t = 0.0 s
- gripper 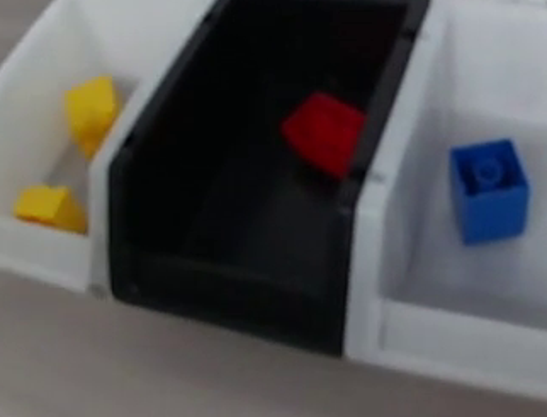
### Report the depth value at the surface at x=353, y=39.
381 millimeters

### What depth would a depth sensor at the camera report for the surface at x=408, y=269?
341 millimeters

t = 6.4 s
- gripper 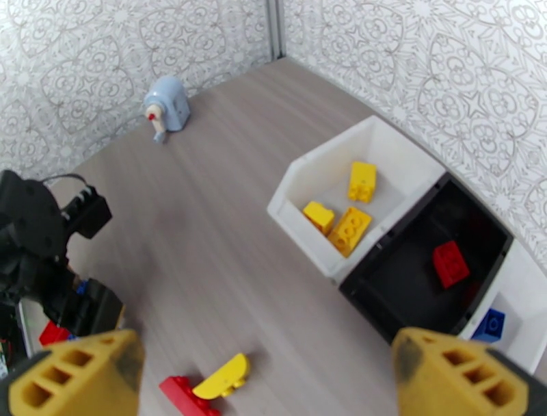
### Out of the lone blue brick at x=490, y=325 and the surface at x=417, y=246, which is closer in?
The lone blue brick at x=490, y=325

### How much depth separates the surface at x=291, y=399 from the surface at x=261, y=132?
213 millimeters

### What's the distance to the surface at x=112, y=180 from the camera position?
423 millimeters

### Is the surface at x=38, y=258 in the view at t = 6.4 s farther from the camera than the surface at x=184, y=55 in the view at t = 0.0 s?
No

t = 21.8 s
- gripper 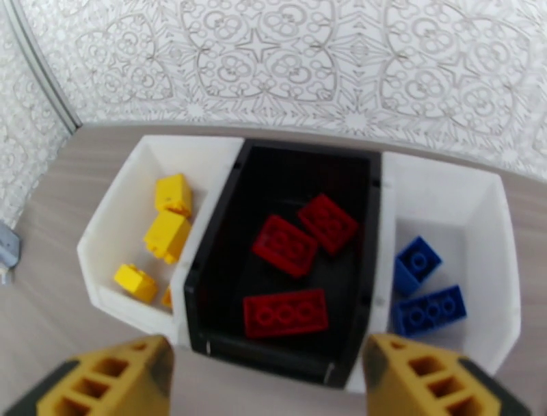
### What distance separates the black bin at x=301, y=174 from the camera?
254 millimeters

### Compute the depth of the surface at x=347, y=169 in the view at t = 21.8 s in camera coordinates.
233 millimeters

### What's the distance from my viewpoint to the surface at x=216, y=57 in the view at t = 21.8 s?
331 millimeters

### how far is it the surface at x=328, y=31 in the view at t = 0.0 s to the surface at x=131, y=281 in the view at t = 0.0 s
171 millimeters

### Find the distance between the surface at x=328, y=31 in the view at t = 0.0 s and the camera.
383 millimeters

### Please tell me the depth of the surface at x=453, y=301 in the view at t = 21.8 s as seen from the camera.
191 millimeters

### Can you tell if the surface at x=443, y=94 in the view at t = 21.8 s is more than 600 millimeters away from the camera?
No

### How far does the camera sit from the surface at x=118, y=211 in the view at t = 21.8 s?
250 millimeters

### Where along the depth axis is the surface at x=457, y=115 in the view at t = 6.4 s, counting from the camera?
351 millimeters

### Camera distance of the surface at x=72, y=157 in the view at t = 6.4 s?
510 millimeters

